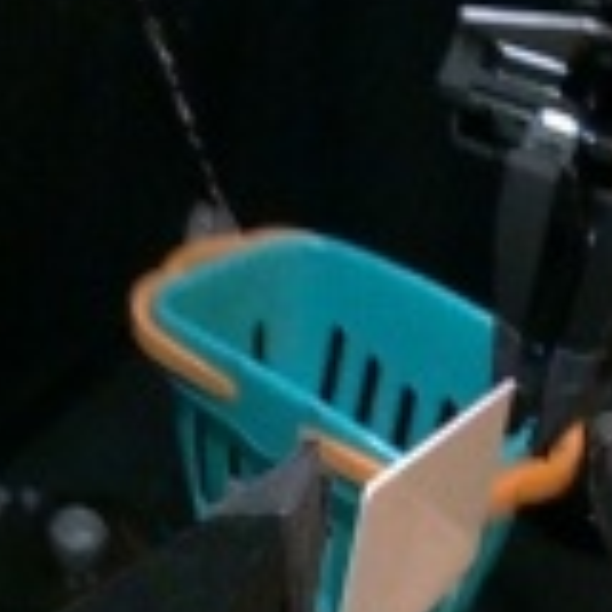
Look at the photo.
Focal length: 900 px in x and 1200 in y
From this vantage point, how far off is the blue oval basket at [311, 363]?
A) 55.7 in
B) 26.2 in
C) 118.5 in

B

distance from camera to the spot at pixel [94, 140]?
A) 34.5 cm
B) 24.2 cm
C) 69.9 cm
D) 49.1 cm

C

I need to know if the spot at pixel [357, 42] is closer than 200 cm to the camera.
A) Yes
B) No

A

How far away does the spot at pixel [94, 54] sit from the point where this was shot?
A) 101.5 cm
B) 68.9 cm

B

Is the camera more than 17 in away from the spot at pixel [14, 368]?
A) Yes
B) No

A

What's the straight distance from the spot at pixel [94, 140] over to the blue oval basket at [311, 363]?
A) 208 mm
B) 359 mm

A

